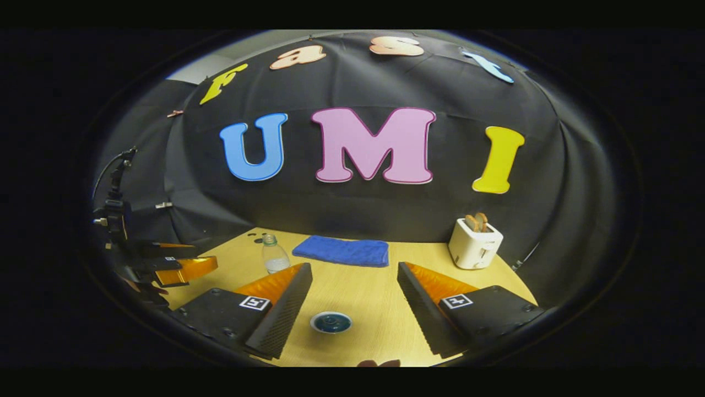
- Depth of pixel column 383, row 160 from the viewer? Tell me briefly.
- 47.9cm, roughly.
- Relative to the camera, is pixel column 292, row 155 nearer than pixel column 359, row 326? Return a boolean.
- false
- I need to know if pixel column 276, row 125 is closer than 20cm to the camera. Return a boolean.
- false
- Depth ordering question: pixel column 338, row 289 in front of pixel column 366, row 226 relative to the camera? Return a boolean.
- true
- Give me the depth of pixel column 346, row 100. Tell me briefly.
- I'd estimate 39.5cm.
- Determine the distance from pixel column 276, row 125 to pixel column 292, row 155. Tell me briefly.
- 14.8cm or so.
